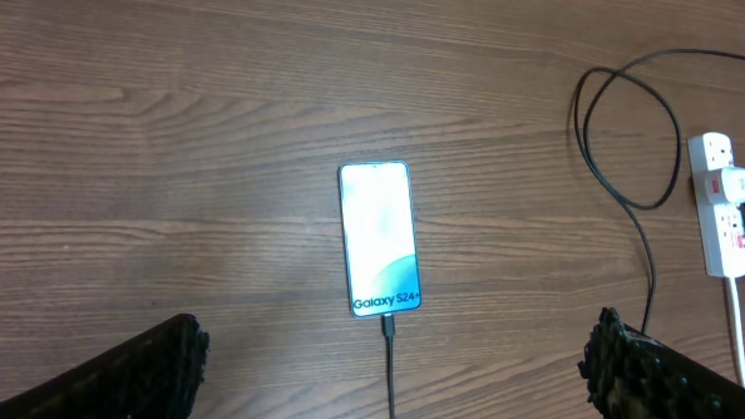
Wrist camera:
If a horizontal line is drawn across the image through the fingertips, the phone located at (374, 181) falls above it.
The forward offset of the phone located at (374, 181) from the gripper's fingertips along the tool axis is 32.4 cm.
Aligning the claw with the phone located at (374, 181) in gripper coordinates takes 3.0 cm left and 10.6 cm down.
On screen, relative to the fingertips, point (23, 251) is higher.
